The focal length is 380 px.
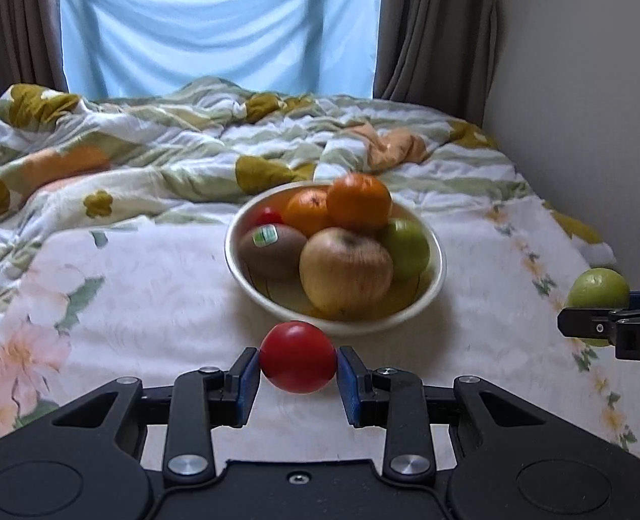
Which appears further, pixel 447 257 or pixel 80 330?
pixel 447 257

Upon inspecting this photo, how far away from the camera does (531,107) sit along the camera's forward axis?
39.84 inches

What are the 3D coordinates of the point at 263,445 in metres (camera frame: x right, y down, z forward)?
(-0.036, 0.121, 0.224)

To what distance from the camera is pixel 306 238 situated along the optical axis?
12.74 inches

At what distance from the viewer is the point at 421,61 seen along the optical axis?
49.32 inches

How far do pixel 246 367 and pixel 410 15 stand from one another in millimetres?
1425

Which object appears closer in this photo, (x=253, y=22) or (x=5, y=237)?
(x=5, y=237)

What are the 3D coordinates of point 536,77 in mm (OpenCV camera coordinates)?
(699, -584, 953)

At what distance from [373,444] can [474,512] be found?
20.3 centimetres

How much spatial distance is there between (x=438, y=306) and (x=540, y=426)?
26.7cm

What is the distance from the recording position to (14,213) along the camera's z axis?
676 millimetres

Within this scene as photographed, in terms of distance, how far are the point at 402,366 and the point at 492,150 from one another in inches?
37.54

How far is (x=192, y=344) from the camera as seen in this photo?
0.909 feet

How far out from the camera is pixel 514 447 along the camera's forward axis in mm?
61

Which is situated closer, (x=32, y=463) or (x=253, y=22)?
(x=32, y=463)

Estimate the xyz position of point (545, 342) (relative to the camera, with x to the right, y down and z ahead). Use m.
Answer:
(0.215, 0.076, 0.304)

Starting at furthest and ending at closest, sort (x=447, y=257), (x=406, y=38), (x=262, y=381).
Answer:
(x=406, y=38) → (x=447, y=257) → (x=262, y=381)

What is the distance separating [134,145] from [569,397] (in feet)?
3.128

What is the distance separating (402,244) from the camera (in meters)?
0.310

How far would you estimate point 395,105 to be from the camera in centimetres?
122.5

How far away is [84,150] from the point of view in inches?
29.11

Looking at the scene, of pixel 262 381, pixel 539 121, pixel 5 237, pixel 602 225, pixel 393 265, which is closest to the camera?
pixel 262 381

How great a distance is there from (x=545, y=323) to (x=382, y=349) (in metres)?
0.178
